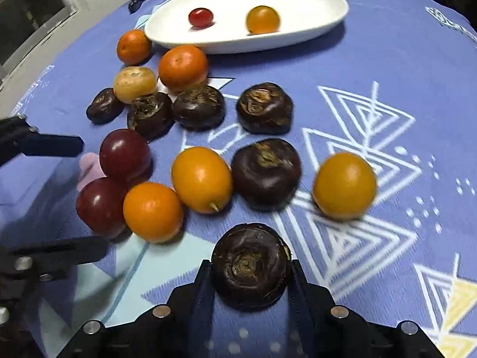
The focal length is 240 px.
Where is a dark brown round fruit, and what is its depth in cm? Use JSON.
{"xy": [251, 259], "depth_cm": 10.8}
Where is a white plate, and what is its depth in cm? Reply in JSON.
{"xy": [309, 9], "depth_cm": 23.4}
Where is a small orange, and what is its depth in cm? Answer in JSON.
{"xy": [184, 66], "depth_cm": 17.0}
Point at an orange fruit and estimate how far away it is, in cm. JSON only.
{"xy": [151, 206], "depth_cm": 12.2}
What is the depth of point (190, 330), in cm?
7.3
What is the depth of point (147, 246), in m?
0.142
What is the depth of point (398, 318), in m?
0.107
